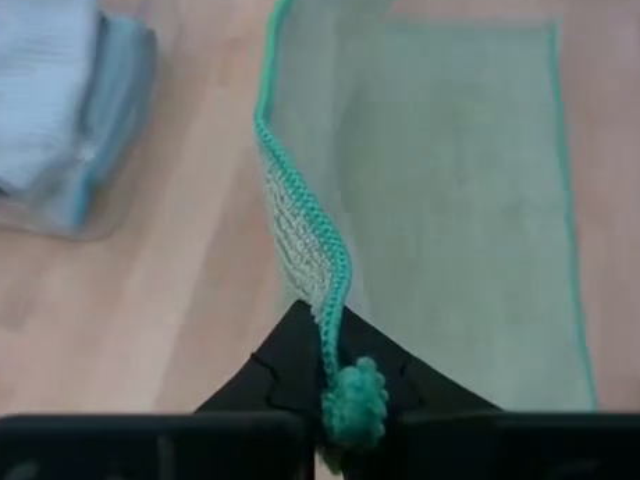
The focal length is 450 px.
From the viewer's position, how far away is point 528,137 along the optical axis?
37.5 centimetres

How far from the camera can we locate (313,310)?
0.324ft

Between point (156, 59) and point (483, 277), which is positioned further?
point (156, 59)

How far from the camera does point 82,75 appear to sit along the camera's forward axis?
321 millimetres

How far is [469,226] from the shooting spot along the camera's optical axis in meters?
0.347

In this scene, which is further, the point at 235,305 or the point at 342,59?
the point at 342,59

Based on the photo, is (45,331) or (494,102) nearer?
(45,331)

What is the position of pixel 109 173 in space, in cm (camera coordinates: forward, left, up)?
(33.7, 16.4, 5.2)

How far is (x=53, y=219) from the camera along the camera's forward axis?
0.998 ft

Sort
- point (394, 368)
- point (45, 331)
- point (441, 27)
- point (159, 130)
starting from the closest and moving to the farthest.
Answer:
point (394, 368) → point (45, 331) → point (159, 130) → point (441, 27)

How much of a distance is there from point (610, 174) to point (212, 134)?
1.026 feet

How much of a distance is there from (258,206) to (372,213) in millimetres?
87

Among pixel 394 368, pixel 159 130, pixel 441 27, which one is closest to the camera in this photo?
pixel 394 368

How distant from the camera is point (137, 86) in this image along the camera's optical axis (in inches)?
13.93

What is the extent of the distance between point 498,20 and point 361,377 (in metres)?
0.431

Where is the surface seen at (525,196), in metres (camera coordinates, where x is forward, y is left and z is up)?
(0.357, -0.155, 0.033)

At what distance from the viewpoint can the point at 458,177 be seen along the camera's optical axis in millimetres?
360

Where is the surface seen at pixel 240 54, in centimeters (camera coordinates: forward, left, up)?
(38.9, 7.0, 16.2)

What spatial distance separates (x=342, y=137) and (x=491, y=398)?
21.9cm

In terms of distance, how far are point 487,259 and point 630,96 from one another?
0.194m

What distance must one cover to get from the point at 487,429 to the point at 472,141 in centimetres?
36.2

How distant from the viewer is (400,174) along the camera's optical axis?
35.8cm

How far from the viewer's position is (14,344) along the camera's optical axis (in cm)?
29.8
